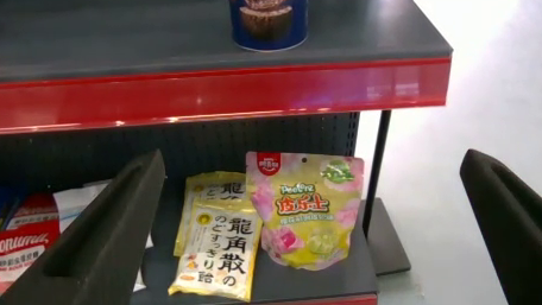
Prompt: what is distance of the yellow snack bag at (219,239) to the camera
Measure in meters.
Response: about 0.681 m

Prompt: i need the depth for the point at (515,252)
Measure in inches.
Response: about 3.7 in

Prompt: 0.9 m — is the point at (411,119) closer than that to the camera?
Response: no

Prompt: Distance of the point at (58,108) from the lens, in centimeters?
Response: about 31.9 cm

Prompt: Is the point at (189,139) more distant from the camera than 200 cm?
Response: no

